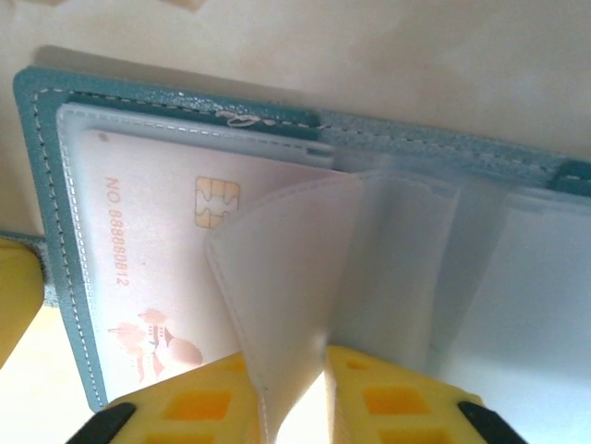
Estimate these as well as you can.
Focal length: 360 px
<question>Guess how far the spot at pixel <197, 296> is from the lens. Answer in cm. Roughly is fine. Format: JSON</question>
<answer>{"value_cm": 9}</answer>
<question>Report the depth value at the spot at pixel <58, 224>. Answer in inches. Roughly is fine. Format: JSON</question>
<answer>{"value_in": 3}</answer>
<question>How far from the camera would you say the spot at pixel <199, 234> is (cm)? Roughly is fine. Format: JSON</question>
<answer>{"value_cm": 8}</answer>
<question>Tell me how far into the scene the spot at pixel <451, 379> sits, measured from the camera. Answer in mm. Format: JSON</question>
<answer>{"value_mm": 87}</answer>
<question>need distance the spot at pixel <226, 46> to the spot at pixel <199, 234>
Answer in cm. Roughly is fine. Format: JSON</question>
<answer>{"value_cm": 4}</answer>
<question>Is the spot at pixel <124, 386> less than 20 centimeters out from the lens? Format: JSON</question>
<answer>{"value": true}</answer>
